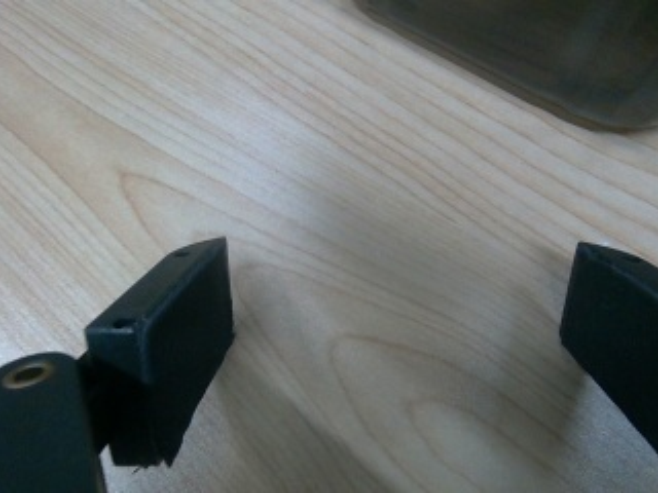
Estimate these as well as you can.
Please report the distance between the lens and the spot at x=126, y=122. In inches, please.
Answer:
5.4 in
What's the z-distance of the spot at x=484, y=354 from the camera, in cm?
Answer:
9.8 cm
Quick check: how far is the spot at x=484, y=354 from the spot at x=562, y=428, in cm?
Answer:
2.1 cm
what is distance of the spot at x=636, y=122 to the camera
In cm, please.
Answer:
12.2 cm
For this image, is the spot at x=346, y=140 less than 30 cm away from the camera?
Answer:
yes
